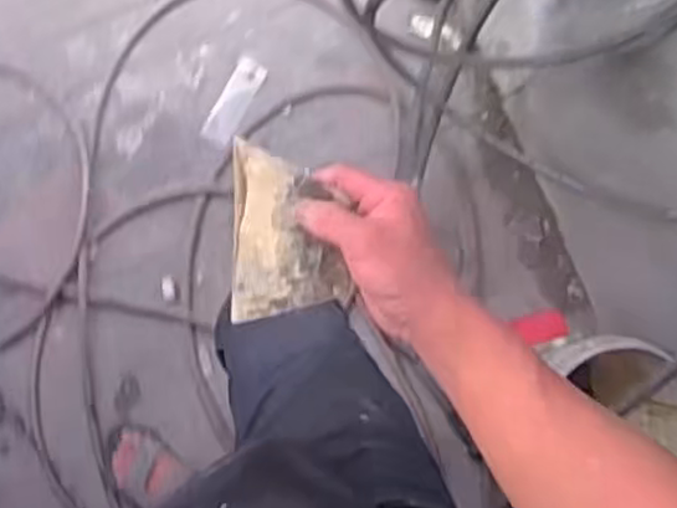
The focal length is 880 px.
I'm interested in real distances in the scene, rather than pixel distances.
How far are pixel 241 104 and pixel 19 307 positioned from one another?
0.467 meters

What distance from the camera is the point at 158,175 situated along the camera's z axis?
1.356 meters

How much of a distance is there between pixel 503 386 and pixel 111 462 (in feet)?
3.043

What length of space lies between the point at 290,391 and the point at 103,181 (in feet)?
2.302

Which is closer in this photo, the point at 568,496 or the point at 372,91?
the point at 568,496

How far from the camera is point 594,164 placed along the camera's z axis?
126.1 cm

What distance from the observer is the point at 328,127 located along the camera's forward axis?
140.1cm

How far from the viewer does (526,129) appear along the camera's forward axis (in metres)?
1.462

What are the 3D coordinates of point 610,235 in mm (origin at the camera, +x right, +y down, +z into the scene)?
(401, -28, 1321)

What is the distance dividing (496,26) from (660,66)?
0.377 m

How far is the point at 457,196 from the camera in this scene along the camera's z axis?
145.1 centimetres

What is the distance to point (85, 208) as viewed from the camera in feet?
4.320

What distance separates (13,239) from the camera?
1.297 meters

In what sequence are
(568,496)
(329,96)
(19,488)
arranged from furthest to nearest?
1. (329,96)
2. (19,488)
3. (568,496)

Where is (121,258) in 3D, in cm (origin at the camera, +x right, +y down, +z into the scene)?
(-33.3, 0.8, 132.5)

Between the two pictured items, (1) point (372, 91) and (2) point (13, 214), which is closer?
(2) point (13, 214)

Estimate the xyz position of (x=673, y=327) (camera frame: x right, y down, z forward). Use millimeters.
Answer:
(474, 103, 1272)

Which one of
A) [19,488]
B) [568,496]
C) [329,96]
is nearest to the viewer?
[568,496]

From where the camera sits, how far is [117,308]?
1.317 m

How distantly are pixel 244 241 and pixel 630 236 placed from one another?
0.840m

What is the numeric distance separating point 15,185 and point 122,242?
0.607 ft

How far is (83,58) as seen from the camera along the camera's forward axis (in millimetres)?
1346
